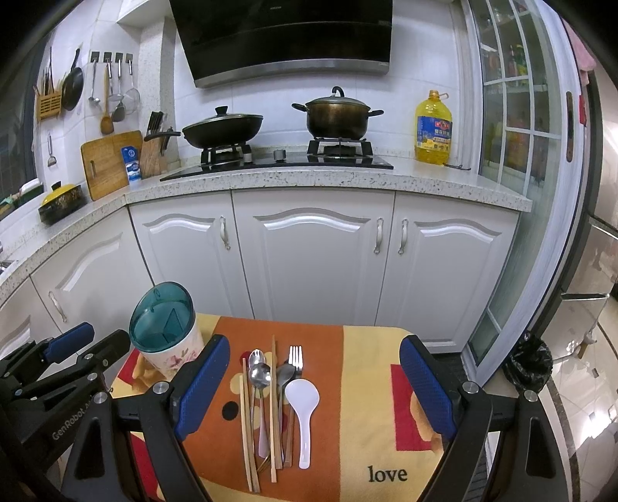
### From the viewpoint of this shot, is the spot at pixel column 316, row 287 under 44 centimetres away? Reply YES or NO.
NO

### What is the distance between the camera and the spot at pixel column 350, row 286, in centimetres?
The camera is 74.7 centimetres from the spot at pixel column 350, row 286.

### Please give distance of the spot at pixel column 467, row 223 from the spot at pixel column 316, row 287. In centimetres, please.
Somewhere around 51.8 centimetres.

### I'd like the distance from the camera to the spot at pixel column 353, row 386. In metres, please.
It's 0.351 metres away.

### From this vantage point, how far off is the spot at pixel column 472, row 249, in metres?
I'd say 0.621 metres.

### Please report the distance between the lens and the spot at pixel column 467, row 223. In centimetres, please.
Approximately 58.3 centimetres.

